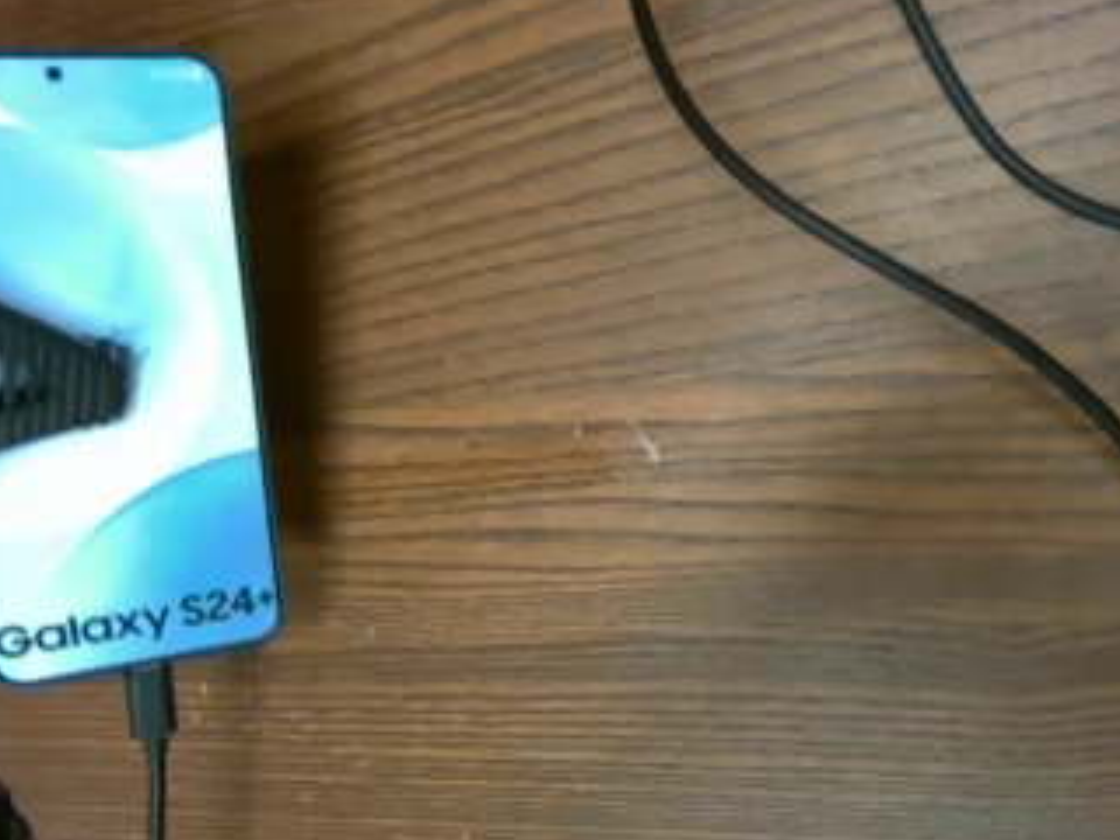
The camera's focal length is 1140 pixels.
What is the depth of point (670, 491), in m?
0.320
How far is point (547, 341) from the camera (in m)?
0.324
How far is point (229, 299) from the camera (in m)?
0.290
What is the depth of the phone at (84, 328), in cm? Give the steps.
True size ≈ 15.3 cm
Endpoints: (39, 58), (140, 662)
Size in pixels = √((140 − 39)² + (662 − 58)²) = 612 px
Distance from the camera = focal length × true size / size in pixels = 1140 × 15.3 / 612 = 28.5 cm
